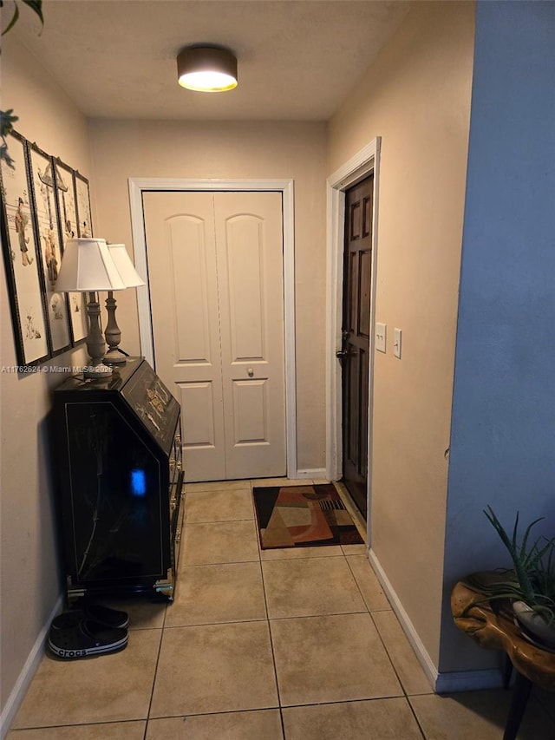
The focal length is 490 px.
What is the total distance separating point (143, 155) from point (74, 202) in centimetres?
69

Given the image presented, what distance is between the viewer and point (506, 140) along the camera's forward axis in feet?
4.55

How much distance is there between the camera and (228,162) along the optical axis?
9.93 ft

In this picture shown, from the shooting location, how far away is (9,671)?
164 cm

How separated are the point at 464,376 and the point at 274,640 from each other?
1327mm

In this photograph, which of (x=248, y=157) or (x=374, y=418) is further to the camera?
(x=248, y=157)

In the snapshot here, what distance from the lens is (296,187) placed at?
10.2 ft

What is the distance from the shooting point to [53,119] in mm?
2234

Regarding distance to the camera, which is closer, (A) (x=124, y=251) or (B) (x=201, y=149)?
(A) (x=124, y=251)

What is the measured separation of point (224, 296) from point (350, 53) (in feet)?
5.14

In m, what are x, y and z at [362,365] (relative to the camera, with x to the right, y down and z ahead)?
(0.49, -0.03, 2.82)

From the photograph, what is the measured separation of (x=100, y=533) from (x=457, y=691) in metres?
1.52

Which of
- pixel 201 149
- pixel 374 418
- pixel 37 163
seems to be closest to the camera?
pixel 37 163

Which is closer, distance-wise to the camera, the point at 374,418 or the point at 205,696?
the point at 205,696

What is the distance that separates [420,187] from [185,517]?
7.46 feet

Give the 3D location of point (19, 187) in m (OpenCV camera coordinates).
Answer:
(-0.94, -0.66, 1.77)

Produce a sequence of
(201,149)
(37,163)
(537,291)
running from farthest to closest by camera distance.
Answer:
(201,149), (37,163), (537,291)

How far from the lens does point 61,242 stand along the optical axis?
221 centimetres

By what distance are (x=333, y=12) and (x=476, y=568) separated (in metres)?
2.02

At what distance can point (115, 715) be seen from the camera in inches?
65.1

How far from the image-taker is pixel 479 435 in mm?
1567

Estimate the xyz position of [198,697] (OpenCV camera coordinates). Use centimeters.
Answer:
(-28, 116, 172)

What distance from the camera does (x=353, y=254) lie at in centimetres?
291
